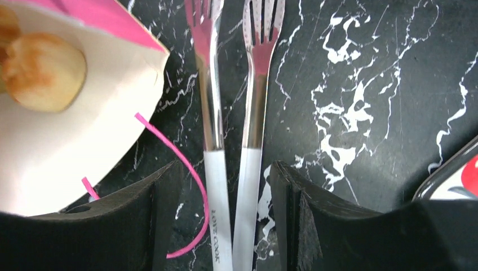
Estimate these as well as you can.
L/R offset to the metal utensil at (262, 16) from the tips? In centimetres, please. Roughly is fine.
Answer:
right 3 cm
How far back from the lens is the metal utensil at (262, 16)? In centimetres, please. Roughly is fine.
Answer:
22 cm
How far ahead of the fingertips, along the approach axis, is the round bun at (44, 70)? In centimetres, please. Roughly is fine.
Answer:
11 cm
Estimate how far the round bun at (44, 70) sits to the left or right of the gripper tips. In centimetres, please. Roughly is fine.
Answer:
left 17 cm
